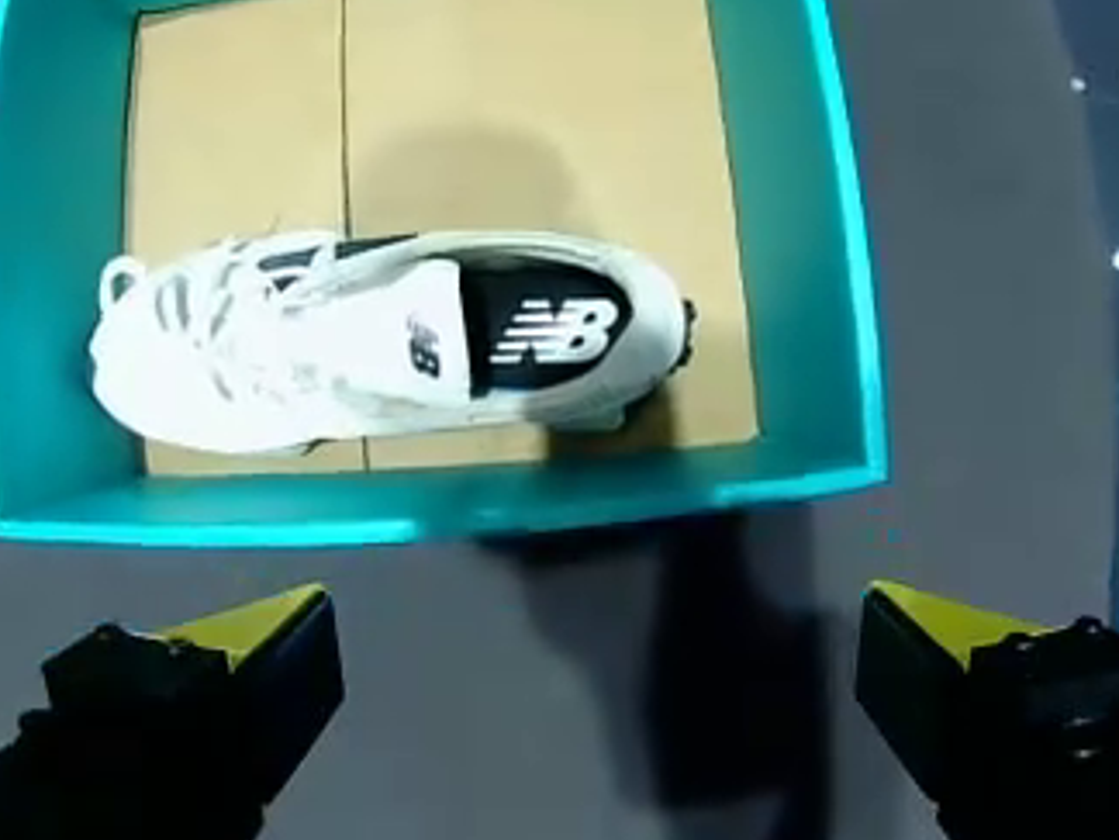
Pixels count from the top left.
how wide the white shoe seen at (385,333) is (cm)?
roughly 8.1 cm
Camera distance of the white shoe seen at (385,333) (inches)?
roughly 11.0 in
